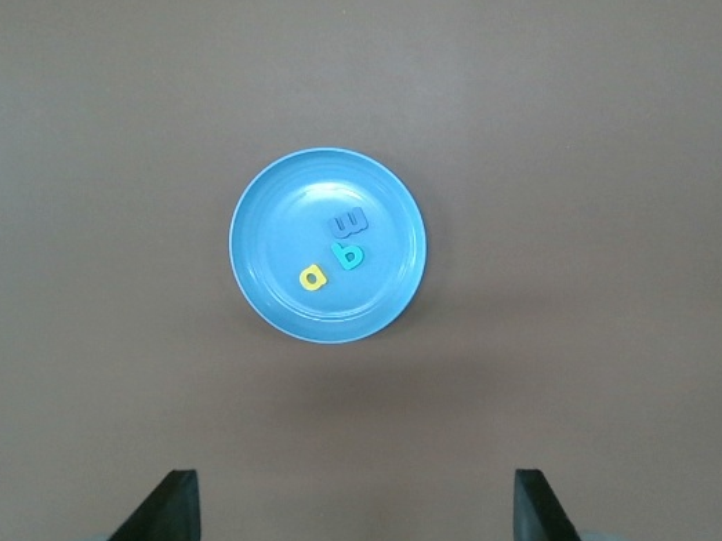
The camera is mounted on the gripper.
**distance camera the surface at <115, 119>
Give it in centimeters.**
Roughly 55.6 centimeters from the viewpoint.

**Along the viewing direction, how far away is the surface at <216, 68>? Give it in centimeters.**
About 54.2 centimeters from the camera.

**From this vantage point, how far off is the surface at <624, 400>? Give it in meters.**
Roughly 0.572 meters.

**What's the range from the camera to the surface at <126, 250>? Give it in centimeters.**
It's about 57.7 centimeters away.

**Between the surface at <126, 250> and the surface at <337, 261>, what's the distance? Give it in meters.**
approx 0.224 meters

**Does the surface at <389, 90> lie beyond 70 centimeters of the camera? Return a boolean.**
false

